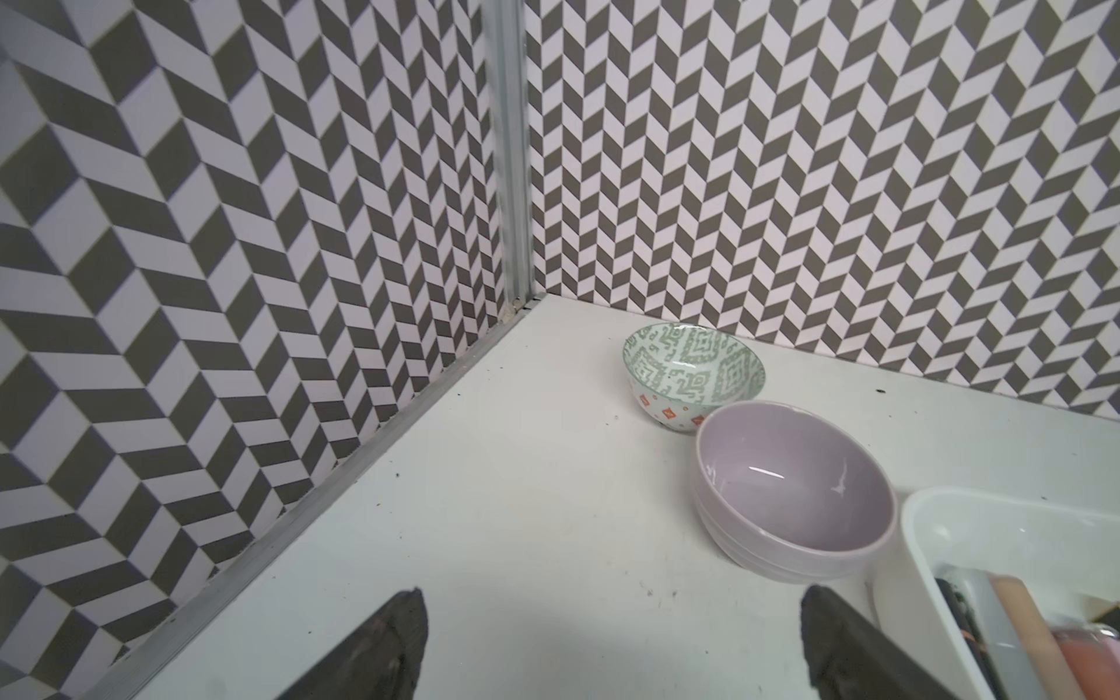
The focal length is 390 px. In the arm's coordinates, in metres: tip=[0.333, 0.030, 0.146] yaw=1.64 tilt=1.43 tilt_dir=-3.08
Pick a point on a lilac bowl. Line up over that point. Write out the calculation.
Lilac bowl: pixel (795, 501)
Spot straight below the gripper: below the image
Offset right in the image ≈ 0.158 m
Offset up in the image ≈ 0.138 m
Image right, in the arm's axes = (cos(yaw), sin(yaw)) = (cos(1.64), sin(1.64)) = (-0.069, 0.998)
Image up, in the arm's axes = (-sin(yaw), cos(yaw)) = (-0.998, -0.069)
Move = offset right × image right + offset up × image up = 0.158 × (-0.069, 0.998) + 0.138 × (-0.998, -0.069) = (-0.149, 0.148) m
New position = tip + move = (0.333, 0.030) + (-0.149, 0.148) = (0.184, 0.178) m
Distance to move = √((-0.149)² + 0.148²) = 0.210 m
Lined up to begin with (within 0.02 m)? 0.210 ≥ 0.02, so no
